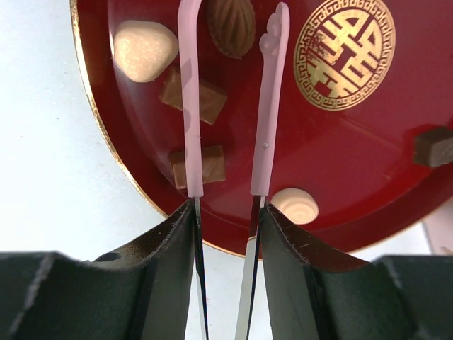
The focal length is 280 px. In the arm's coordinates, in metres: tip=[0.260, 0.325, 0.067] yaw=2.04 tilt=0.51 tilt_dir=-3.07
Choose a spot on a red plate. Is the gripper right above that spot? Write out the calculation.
Red plate: pixel (348, 156)
Going straight down, the gripper lands at: (217, 179)
Error right in the image: about 0.105 m
Error up in the image: about 0.001 m
Image right, in the arm's axes = (cos(yaw), sin(yaw)) = (cos(2.04), sin(2.04)) = (-0.452, 0.892)
Image up, in the arm's axes = (-sin(yaw), cos(yaw)) = (-0.892, -0.452)
Move = error right * image right + error up * image up = 0.105 * (-0.452, 0.892) + 0.001 * (-0.892, -0.452) = (-0.048, 0.093) m
Goal = tip + move = (0.260, 0.325) + (-0.048, 0.093) = (0.212, 0.418) m
Length of the move = sqrt((-0.048)^2 + 0.093^2) = 0.105 m
Lined up (within 0.02 m)? 0.105 >= 0.02, so no
